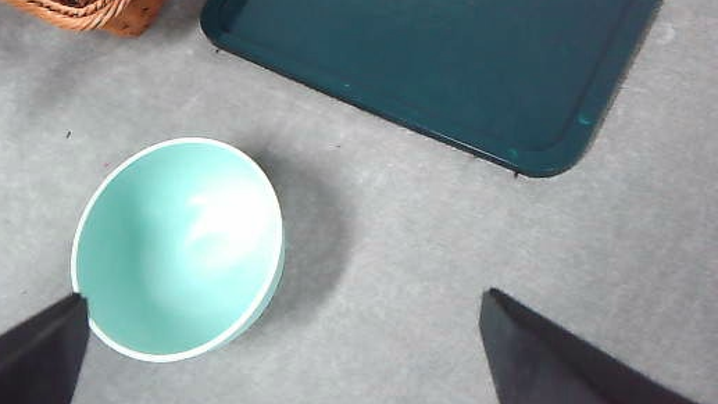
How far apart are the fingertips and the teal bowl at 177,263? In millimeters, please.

274 mm

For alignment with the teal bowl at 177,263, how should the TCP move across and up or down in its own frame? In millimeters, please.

67 mm left, then 127 mm down

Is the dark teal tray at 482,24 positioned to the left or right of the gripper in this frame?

right

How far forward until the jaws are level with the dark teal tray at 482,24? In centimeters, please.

28.7 cm

